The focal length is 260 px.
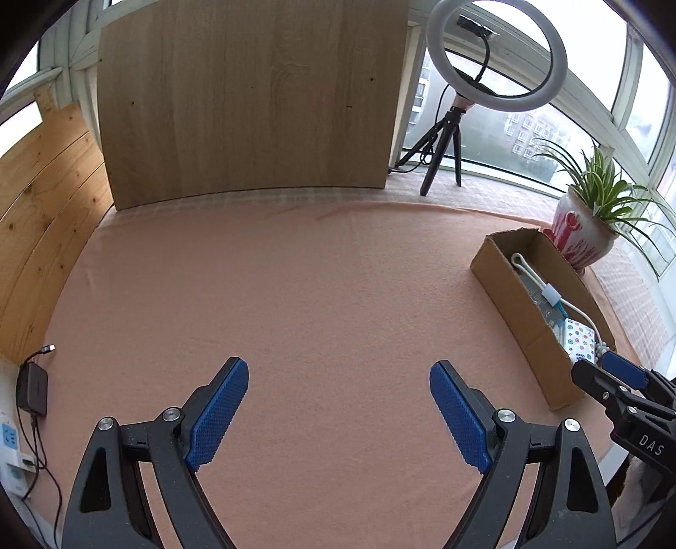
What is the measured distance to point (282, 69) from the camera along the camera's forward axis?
0.945 ft

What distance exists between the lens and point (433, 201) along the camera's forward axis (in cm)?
46.4

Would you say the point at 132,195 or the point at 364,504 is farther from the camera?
the point at 132,195

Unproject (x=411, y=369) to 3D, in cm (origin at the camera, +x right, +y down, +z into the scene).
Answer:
(7.5, 8.5, 25.4)

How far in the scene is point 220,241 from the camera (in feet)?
1.10

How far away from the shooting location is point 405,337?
0.907 ft

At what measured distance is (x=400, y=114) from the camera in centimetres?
43.0

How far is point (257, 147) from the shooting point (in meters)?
0.37

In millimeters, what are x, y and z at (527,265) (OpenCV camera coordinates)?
(301, -35, 336)

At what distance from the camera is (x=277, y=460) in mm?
186

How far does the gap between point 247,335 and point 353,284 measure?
13.8cm

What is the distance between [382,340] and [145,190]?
0.49 meters

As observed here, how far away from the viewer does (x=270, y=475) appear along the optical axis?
0.18 m

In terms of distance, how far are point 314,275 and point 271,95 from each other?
29.7cm

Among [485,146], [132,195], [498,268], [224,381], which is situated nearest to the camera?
[224,381]

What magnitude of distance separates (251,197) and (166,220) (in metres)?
0.15

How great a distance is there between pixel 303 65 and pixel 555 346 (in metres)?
0.52

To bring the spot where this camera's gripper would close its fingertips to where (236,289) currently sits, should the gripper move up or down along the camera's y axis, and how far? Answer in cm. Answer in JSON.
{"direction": "up", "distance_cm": 3.3}

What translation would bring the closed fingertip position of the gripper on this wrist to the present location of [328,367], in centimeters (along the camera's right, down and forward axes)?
(-1.0, 4.4, 11.7)

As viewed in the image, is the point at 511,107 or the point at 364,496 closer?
the point at 364,496

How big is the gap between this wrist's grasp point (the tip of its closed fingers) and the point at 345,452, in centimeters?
13.0

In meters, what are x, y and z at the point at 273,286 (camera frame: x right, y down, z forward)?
(-0.078, -0.002, 0.299)

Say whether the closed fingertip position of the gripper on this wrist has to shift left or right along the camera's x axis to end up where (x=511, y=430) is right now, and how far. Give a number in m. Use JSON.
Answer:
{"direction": "right", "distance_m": 0.053}

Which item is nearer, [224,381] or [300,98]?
[224,381]

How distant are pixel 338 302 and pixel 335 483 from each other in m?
0.19

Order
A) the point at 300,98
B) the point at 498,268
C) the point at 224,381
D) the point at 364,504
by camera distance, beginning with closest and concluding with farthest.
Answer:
the point at 224,381 → the point at 364,504 → the point at 498,268 → the point at 300,98

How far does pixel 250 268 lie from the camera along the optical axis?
0.31 m
